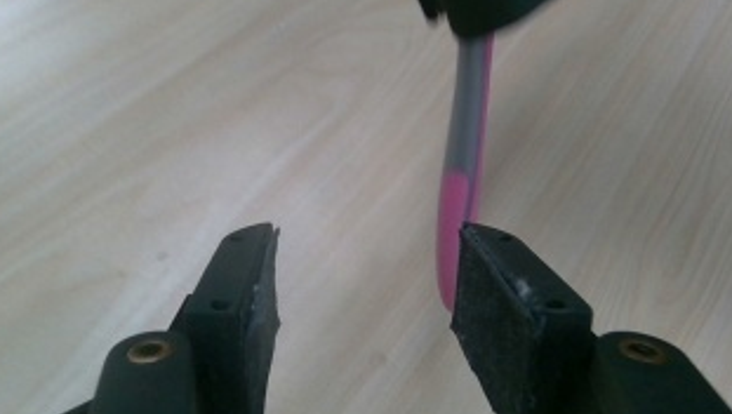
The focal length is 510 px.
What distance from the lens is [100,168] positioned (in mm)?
189

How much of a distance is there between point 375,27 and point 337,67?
3.6cm

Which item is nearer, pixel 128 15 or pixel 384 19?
pixel 128 15

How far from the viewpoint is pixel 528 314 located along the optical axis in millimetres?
76

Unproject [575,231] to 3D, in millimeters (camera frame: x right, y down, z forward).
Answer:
(91, 11, 232)

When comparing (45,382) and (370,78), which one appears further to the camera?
(370,78)

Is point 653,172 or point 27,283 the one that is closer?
point 27,283

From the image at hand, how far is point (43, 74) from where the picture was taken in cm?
20.3

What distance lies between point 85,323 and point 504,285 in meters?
0.141

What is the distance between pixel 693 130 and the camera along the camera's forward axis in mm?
288

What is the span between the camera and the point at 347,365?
177 mm

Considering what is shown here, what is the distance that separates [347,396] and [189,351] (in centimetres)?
11.6

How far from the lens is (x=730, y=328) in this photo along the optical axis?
0.228 metres

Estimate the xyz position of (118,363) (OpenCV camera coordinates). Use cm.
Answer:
(-3.3, 2.1, 6.3)

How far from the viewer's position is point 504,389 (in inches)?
3.23

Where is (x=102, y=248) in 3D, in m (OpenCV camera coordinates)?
(-0.094, 0.015, 0.174)

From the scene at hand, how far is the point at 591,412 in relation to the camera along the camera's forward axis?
0.073 metres

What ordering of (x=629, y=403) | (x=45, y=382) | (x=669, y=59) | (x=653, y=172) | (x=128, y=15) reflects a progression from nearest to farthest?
(x=629, y=403) → (x=45, y=382) → (x=128, y=15) → (x=653, y=172) → (x=669, y=59)

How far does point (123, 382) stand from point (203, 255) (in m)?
0.126

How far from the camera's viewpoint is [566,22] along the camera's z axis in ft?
1.007

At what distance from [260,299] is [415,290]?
123mm

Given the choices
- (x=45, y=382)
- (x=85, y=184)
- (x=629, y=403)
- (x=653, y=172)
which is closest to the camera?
(x=629, y=403)

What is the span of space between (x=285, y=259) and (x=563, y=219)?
0.411 ft
